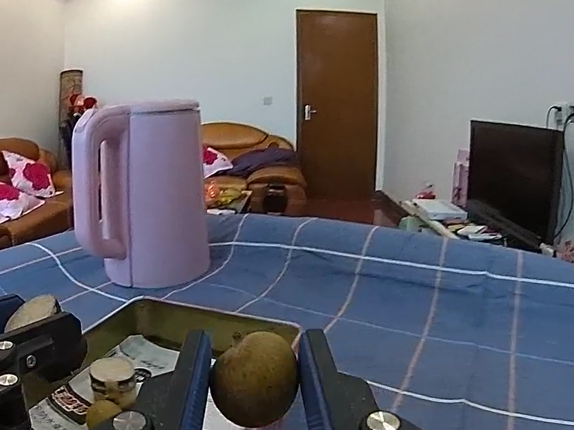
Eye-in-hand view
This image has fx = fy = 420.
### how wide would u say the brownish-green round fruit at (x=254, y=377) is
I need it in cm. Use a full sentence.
The real width of the brownish-green round fruit at (x=254, y=377) is roughly 2.6 cm.

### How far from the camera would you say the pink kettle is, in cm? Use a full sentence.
From where the picture was taken, the pink kettle is about 45.8 cm away.

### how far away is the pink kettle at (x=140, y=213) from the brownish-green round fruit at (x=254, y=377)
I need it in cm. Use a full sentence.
The distance separating the brownish-green round fruit at (x=254, y=377) and the pink kettle at (x=140, y=213) is roughly 37.7 cm.

